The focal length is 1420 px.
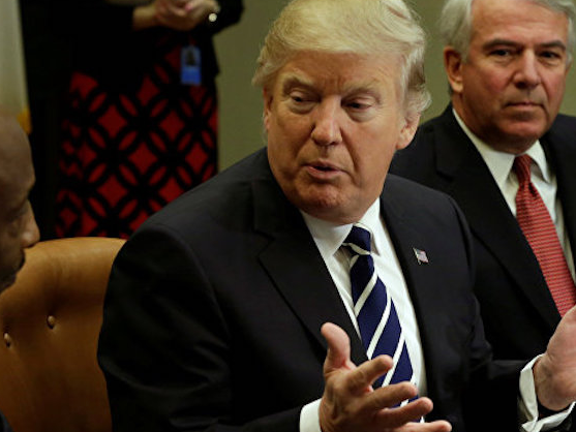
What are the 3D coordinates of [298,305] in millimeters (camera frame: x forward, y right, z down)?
(2089, 15, 132)

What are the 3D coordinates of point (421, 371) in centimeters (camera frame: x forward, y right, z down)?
(225, 21, 25)

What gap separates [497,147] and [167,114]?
80.1 inches

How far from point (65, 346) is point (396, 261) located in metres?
0.60

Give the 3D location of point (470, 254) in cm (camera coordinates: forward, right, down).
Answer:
(249, 32, 7)

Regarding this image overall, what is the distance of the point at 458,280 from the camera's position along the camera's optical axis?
239 cm

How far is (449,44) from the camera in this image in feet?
10.3

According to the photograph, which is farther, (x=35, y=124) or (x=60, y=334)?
(x=35, y=124)

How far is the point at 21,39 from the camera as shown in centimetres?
457

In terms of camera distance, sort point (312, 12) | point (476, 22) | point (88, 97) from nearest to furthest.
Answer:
point (312, 12), point (476, 22), point (88, 97)

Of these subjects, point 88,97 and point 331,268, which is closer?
point 331,268

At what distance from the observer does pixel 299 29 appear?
2154 millimetres

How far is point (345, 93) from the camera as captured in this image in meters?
2.18

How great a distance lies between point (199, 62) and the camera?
16.0 feet

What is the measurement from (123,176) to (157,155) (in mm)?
143

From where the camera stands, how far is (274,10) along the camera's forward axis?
7.12m

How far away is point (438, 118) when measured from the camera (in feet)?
10.2

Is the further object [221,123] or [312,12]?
[221,123]

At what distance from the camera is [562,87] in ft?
10.1

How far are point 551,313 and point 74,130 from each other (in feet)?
7.55

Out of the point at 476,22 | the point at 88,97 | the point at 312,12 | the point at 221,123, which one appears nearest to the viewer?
the point at 312,12

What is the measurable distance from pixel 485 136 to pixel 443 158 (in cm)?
13

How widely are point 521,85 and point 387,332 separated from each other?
3.23 feet
